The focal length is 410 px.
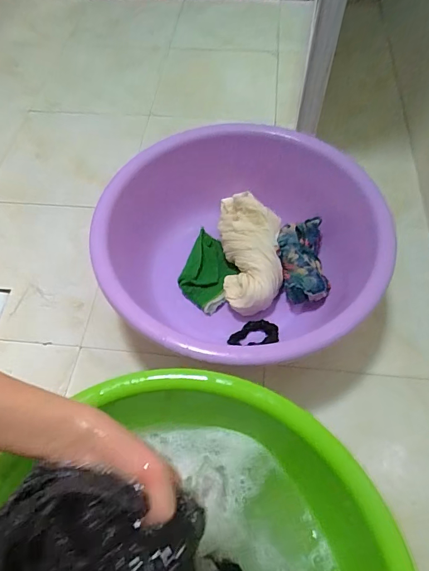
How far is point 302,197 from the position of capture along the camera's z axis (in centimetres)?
71.1

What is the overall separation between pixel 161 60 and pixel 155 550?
106.4 cm

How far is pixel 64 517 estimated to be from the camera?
12.02 inches

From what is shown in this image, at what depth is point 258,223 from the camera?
0.714 m

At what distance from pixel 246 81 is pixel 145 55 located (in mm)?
269

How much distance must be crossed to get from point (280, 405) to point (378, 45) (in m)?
1.061

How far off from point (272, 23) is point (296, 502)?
45.50 inches

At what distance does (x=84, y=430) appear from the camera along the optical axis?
14.05 inches

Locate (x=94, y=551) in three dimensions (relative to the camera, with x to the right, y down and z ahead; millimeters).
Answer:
(-89, 196, 300)

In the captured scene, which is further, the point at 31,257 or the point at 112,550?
the point at 31,257

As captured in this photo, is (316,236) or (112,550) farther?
(316,236)

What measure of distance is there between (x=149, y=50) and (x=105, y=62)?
0.454 feet

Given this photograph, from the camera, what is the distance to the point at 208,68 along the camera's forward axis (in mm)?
1078

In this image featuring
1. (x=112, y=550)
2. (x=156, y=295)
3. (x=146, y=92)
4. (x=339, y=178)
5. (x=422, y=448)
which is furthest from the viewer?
(x=146, y=92)

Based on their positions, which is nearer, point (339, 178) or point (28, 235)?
point (339, 178)

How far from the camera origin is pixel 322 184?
67.7cm

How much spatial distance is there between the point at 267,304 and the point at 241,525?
0.310m

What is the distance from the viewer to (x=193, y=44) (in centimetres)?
108.8

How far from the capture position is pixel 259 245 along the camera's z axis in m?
0.665

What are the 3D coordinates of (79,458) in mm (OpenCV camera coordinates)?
(-115, 147, 346)

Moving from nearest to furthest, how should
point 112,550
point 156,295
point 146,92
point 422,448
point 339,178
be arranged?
point 112,550, point 422,448, point 339,178, point 156,295, point 146,92

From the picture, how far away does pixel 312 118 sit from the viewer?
0.812 meters

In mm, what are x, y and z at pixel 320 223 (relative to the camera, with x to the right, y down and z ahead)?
(178, -105, 685)
